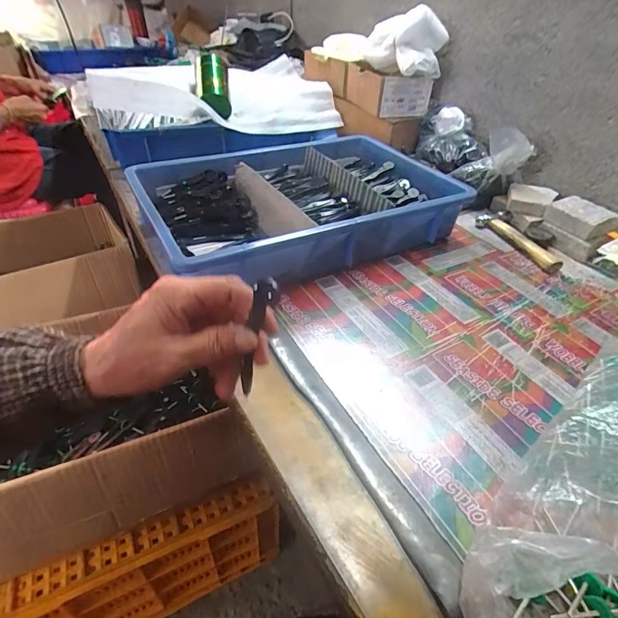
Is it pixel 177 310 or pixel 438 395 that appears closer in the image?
pixel 177 310

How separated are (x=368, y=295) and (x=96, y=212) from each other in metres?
0.874

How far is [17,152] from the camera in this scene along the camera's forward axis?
117.2cm

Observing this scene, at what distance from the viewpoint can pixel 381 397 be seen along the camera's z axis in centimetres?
36.7

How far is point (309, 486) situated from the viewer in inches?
11.88

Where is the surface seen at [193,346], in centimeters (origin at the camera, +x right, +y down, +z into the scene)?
(-7.5, 2.4, 25.5)

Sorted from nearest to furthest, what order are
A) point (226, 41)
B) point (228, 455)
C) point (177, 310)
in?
1. point (177, 310)
2. point (228, 455)
3. point (226, 41)

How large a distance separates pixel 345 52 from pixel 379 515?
2.949 feet

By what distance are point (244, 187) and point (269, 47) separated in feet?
2.580

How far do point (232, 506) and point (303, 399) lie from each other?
1.364 feet

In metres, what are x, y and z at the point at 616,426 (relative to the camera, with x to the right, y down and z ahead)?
(0.236, 0.090, 0.296)

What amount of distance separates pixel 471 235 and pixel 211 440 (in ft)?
1.639

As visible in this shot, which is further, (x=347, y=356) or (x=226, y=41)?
(x=226, y=41)

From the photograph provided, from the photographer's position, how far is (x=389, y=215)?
0.496 meters

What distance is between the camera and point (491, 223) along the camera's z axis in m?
0.632

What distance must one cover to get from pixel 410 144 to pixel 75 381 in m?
0.750

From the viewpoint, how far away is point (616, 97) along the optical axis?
0.560m

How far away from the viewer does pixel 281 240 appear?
44.4 cm

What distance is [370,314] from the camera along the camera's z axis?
46.4 centimetres

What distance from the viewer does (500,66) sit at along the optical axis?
68.5cm

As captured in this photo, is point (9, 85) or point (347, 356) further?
point (9, 85)

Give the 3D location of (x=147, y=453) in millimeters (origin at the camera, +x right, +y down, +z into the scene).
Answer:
(-203, 182, 496)

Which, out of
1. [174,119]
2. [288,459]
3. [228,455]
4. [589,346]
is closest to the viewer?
[288,459]
